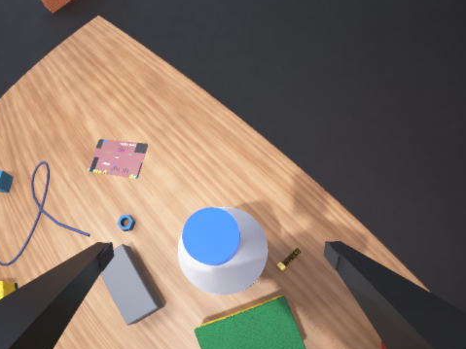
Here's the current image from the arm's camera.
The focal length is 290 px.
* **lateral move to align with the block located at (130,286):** left: 10.0 cm
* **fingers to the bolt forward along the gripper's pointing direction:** 15.6 cm
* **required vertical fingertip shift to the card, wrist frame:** up: 1.6 cm
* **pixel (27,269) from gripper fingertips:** 36.7 cm
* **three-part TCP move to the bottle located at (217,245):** left: 0.1 cm, up: 0.1 cm and forward: 0.5 cm
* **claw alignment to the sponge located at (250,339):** right: 3.1 cm and down: 14.7 cm
